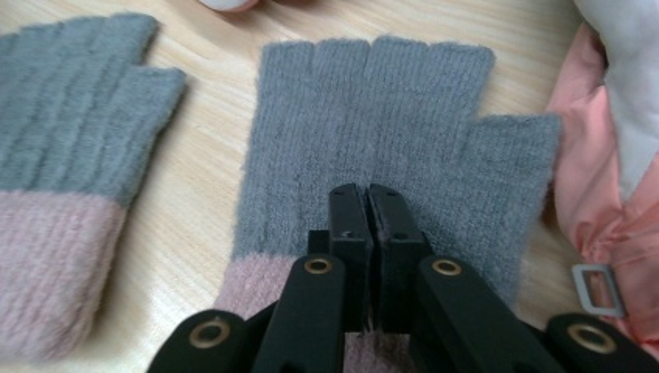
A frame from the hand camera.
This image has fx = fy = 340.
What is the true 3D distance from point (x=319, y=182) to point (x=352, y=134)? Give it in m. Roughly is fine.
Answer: around 0.02 m
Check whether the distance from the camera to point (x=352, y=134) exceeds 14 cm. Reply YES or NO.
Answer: NO
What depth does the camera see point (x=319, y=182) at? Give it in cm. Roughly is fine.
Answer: around 11 cm
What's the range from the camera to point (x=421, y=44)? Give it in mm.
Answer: around 128 mm
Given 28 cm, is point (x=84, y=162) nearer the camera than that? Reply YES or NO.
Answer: YES
